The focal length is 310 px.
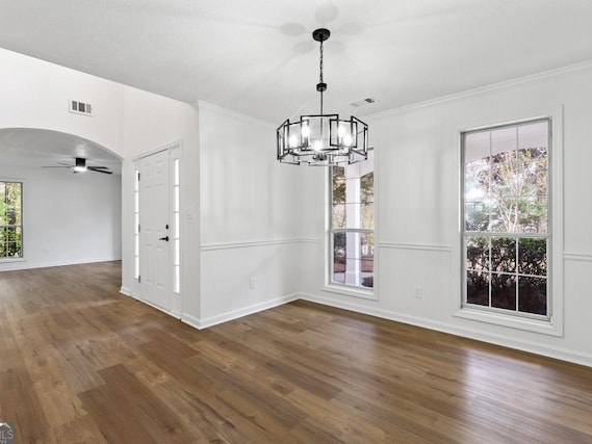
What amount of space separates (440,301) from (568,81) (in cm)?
237

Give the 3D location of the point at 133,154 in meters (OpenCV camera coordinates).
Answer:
(-2.56, -1.06, 4.78)

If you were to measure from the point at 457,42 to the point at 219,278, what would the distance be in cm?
326

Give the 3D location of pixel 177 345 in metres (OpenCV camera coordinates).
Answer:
(-1.18, 1.23, 3.04)

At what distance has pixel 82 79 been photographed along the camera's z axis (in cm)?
461

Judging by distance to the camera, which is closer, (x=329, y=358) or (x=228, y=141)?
(x=329, y=358)

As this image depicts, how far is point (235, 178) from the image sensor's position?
13.1 feet

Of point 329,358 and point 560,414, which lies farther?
point 329,358

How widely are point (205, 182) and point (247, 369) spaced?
2095 mm

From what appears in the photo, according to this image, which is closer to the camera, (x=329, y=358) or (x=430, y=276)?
(x=329, y=358)

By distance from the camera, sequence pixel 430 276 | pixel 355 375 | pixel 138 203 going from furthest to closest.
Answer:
pixel 138 203 > pixel 430 276 > pixel 355 375

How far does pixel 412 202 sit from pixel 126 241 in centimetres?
435

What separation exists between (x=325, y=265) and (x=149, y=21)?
352 cm

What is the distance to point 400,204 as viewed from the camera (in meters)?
3.82

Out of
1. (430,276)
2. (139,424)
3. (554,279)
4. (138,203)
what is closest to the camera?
(139,424)

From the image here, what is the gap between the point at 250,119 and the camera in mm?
4140

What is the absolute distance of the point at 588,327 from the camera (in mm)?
2801

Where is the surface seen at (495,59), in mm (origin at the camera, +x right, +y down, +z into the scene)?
(1683, -1373, 2715)

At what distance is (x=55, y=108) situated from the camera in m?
4.36

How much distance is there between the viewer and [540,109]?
3005 millimetres

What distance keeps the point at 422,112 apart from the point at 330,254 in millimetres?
2205

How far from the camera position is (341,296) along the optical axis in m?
4.36

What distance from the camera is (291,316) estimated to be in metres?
3.99
